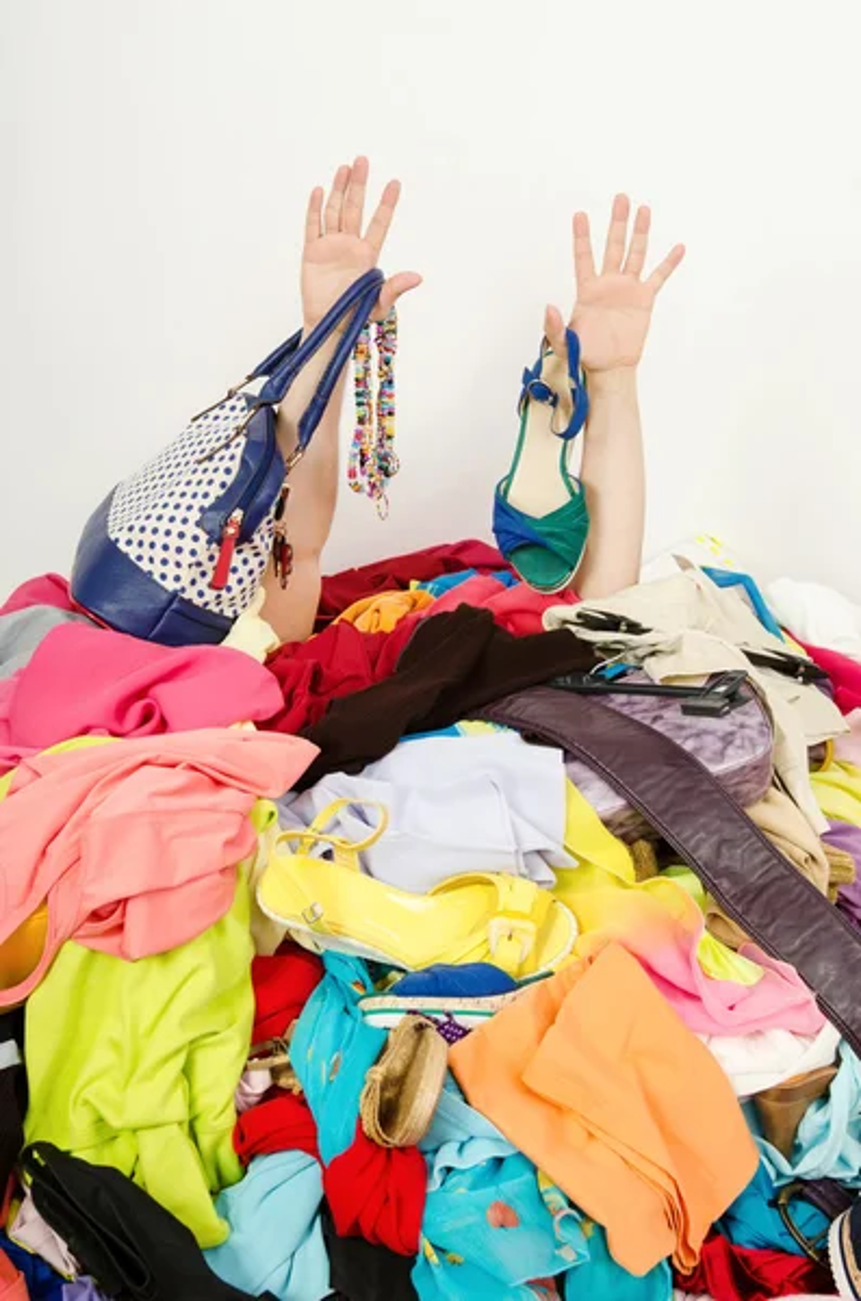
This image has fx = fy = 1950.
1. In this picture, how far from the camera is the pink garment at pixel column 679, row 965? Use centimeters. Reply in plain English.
The camera sees the pink garment at pixel column 679, row 965 at a depth of 154.0 centimeters.
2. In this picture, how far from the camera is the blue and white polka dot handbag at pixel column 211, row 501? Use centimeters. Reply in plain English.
The camera sees the blue and white polka dot handbag at pixel column 211, row 501 at a depth of 190.7 centimeters.
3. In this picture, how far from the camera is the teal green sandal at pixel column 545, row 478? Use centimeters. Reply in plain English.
The camera sees the teal green sandal at pixel column 545, row 478 at a depth of 220.2 centimeters.
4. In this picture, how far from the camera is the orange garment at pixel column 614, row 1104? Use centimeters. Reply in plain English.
The camera sees the orange garment at pixel column 614, row 1104 at a depth of 140.5 centimeters.
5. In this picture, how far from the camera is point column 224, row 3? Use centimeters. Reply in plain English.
The camera sees point column 224, row 3 at a depth of 247.8 centimeters.
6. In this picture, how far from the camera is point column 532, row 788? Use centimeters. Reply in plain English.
The camera sees point column 532, row 788 at a depth of 162.0 centimeters.
